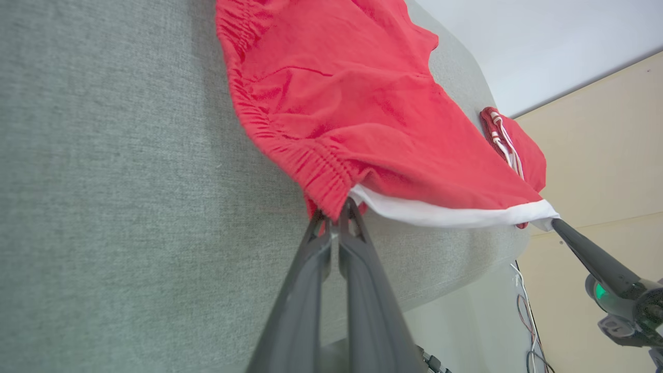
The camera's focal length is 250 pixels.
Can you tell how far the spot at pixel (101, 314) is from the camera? 9.4 cm
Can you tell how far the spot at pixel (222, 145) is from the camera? 14.2 cm
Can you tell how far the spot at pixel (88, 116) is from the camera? 10.8 cm
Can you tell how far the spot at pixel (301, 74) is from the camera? 16.5 cm
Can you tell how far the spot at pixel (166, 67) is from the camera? 13.6 cm
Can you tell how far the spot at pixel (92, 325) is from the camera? 9.2 cm
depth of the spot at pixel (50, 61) 10.5 cm
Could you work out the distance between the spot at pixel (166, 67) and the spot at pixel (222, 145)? 5.2 cm
